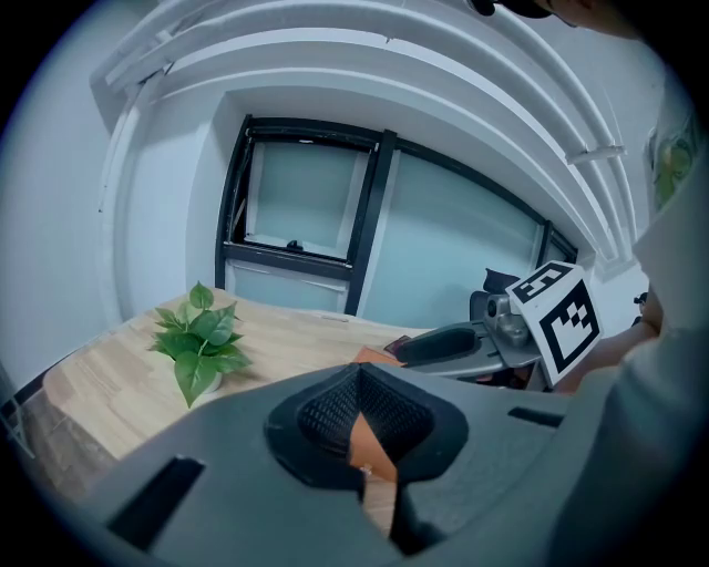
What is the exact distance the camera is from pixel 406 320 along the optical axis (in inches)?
46.93

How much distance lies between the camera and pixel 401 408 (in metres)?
0.07

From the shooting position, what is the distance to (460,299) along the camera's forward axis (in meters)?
1.18

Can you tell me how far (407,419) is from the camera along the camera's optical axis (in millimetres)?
61

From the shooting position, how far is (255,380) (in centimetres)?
32.0

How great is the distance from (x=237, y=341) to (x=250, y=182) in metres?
1.08

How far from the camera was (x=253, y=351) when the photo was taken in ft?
1.33

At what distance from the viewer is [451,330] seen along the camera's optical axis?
0.18 meters

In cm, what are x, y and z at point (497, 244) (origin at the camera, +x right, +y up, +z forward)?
(112.9, 31.0, 108.0)

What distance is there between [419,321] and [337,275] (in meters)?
0.71

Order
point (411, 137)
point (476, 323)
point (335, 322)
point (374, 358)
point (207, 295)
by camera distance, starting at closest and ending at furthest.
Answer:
point (476, 323) < point (207, 295) < point (374, 358) < point (335, 322) < point (411, 137)

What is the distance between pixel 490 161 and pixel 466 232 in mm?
500

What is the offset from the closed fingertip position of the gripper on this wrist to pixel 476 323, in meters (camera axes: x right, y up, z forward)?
(0.137, 0.004, 0.062)

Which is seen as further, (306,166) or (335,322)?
(306,166)

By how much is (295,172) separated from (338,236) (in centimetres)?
53.4

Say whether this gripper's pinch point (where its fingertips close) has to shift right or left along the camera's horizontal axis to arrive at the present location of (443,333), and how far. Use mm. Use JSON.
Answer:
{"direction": "right", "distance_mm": 97}

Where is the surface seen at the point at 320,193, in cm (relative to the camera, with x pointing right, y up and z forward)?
(-23.3, 59.9, 102.4)

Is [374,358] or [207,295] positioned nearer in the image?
[207,295]

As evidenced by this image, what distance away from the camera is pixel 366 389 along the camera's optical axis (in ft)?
0.31

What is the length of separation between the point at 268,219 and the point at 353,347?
40.87 inches

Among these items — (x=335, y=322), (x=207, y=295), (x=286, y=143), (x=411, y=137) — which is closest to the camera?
(x=207, y=295)

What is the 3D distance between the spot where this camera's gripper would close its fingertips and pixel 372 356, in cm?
33.0

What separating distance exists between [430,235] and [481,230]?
43.9 centimetres

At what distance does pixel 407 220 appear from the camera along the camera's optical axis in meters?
1.02

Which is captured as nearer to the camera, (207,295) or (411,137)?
(207,295)

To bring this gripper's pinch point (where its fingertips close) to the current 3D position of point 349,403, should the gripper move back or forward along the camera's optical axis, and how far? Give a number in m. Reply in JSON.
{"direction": "back", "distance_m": 0.025}

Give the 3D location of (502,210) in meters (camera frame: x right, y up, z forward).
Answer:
(1.157, 0.571, 1.012)
